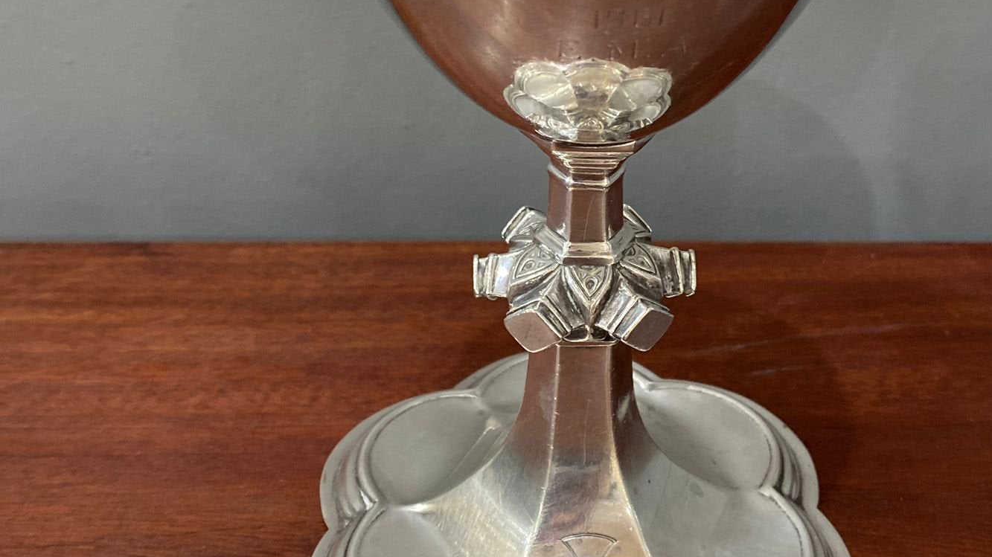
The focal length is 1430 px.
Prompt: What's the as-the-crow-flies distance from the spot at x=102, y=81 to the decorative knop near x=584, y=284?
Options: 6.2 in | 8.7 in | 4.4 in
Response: 8.7 in

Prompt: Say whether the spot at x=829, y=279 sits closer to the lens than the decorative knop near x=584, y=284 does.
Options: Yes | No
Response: No

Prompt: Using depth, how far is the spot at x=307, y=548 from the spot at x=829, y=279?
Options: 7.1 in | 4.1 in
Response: 7.1 in

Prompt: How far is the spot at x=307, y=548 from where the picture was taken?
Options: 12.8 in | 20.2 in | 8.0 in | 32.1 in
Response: 12.8 in

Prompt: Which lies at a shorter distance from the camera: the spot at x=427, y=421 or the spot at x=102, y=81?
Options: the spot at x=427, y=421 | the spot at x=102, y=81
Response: the spot at x=427, y=421

